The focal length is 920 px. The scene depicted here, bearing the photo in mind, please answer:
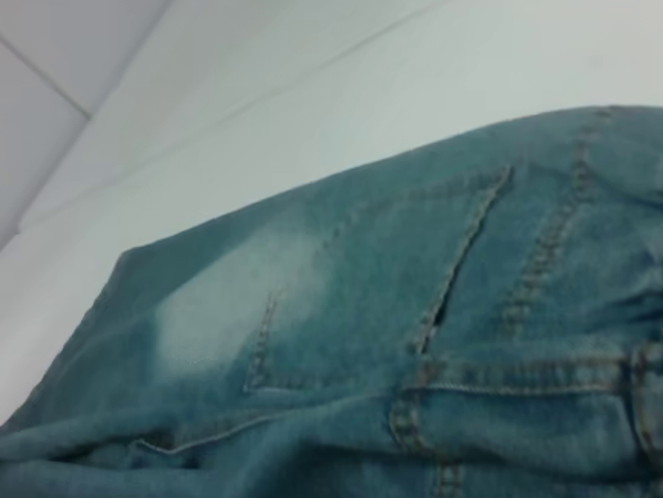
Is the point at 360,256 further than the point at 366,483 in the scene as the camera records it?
Yes

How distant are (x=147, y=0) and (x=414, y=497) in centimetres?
107.2

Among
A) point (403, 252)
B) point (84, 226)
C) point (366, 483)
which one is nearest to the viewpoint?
point (366, 483)

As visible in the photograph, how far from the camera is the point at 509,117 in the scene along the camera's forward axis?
17.67 inches

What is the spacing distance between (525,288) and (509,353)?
41mm

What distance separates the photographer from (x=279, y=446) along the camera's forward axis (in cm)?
36.6

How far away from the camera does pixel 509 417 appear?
0.973 ft

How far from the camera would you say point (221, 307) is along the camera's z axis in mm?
528

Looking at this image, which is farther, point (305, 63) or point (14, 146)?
point (14, 146)

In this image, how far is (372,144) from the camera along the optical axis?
53.7 centimetres

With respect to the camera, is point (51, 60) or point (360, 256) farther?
point (51, 60)

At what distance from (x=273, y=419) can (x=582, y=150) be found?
170mm

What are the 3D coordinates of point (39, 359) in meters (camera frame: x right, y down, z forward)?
(-0.222, 0.084, 0.705)

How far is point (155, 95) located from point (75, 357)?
44.4cm

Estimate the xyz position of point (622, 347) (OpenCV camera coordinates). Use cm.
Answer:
(9.0, 3.1, 29.0)

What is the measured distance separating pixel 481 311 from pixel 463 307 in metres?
0.013

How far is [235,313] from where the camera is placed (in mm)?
510

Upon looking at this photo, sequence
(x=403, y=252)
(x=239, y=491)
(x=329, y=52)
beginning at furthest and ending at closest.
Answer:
(x=329, y=52)
(x=403, y=252)
(x=239, y=491)

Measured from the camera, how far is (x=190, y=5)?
118.5 centimetres

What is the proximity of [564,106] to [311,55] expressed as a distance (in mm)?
334

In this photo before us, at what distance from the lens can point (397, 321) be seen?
1.284ft

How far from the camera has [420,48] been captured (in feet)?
1.910

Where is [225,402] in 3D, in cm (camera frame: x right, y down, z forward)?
(-5.1, 7.4, 44.9)
